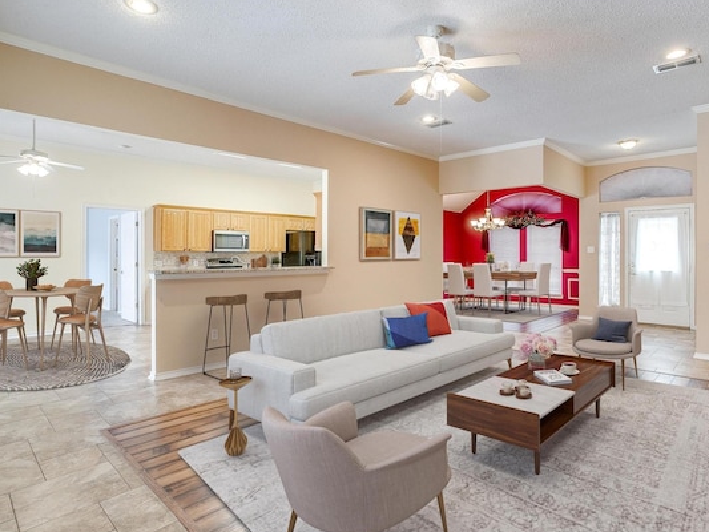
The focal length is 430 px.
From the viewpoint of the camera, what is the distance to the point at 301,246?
5.96m

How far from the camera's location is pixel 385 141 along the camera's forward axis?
20.8 ft

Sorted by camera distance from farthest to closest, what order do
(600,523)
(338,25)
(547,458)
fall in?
1. (338,25)
2. (547,458)
3. (600,523)

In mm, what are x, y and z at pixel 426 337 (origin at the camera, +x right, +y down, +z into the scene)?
(697, 683, 4109)

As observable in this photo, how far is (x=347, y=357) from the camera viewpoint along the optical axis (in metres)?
3.62

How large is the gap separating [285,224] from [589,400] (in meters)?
7.30

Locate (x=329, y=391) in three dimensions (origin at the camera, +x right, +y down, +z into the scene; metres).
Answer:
(-0.16, 0.81, 2.81)

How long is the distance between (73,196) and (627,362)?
326 inches

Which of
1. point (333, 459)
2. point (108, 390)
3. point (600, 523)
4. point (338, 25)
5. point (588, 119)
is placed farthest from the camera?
point (588, 119)

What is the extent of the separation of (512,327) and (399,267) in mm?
2431

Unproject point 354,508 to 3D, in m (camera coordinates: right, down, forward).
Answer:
(0.00, 0.89, 1.59)

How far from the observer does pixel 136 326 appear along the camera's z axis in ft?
25.7

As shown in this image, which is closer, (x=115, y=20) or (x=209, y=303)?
(x=115, y=20)

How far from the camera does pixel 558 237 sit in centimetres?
1041

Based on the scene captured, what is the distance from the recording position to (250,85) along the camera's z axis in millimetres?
4342

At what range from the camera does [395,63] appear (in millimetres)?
3780

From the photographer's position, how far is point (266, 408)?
177 cm

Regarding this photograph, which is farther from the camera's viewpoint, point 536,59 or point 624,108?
point 624,108

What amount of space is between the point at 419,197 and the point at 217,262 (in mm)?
4083

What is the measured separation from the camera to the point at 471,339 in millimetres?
4220

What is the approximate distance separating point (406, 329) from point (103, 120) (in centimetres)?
332

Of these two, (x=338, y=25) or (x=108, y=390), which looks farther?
(x=108, y=390)

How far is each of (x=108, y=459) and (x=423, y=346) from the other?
2530 millimetres
